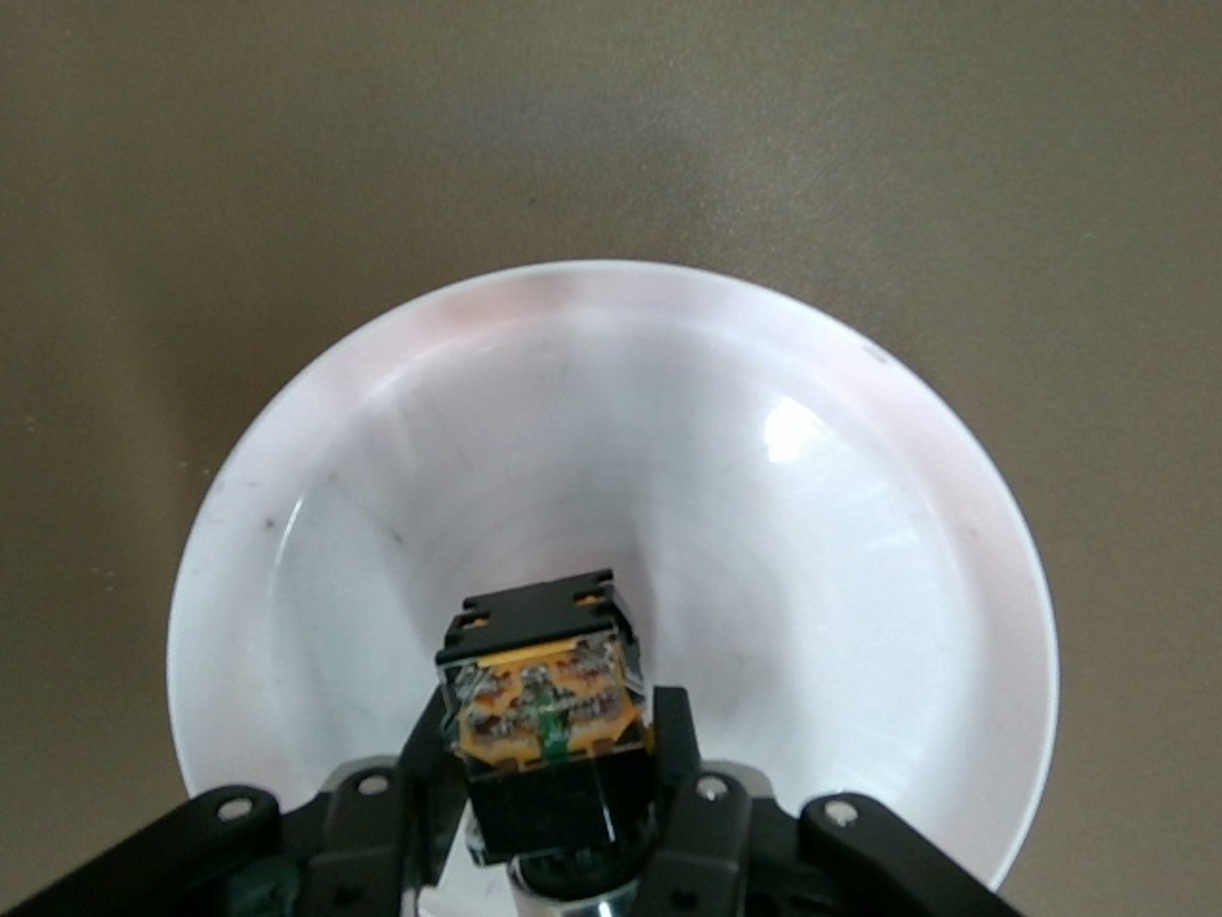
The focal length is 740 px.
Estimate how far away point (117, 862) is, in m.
0.10
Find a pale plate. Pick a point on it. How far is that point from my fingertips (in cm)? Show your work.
Where the fingertips would meet: at (567, 730), depth ≈ 16.4 cm
Pale plate: at (816, 543), depth ≈ 16.0 cm
Ahead = object depth - fingertip depth = 16.0 - 16.4 = -0.4 cm
Right of the fingertips ≈ 5.4 cm
Down from the fingertips ≈ -4.2 cm
Total distance = sqrt(ahead^2 + right^2 + down^2) = sqrt((-0.4)^2 + 5.4^2 + (-4.2)^2) = 6.9 cm
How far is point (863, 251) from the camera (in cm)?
15.4
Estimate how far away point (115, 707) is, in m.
0.18
